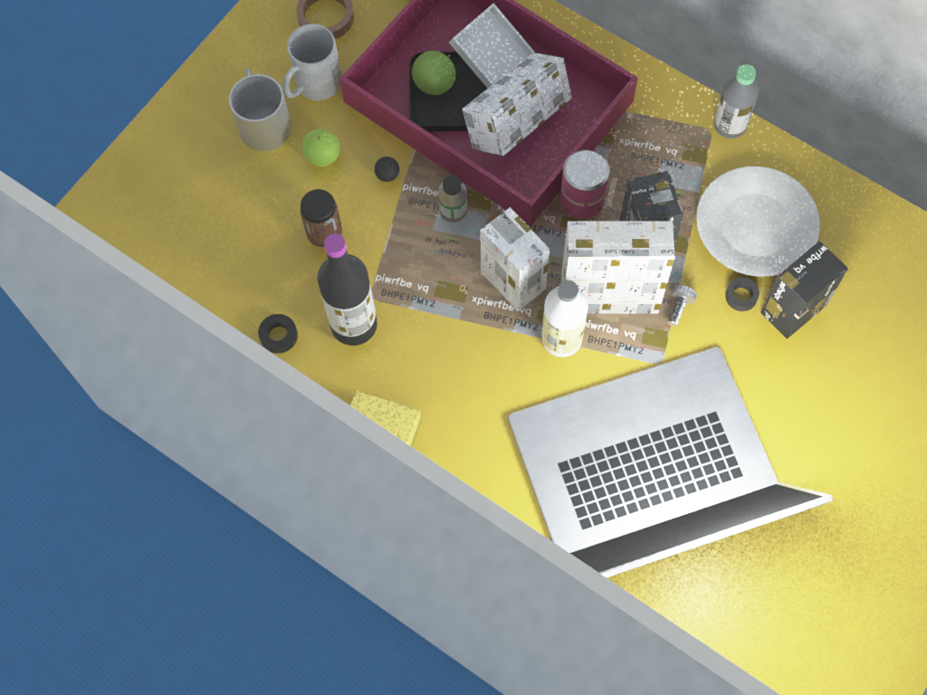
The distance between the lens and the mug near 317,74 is 2.3 metres.
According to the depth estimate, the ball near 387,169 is 2.3 metres from the camera.
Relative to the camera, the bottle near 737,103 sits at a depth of 2.3 metres.
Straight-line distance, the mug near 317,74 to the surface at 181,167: 0.3 metres.
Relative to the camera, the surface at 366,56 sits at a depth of 2.3 metres.
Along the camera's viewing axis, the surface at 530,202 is 2.2 metres out.
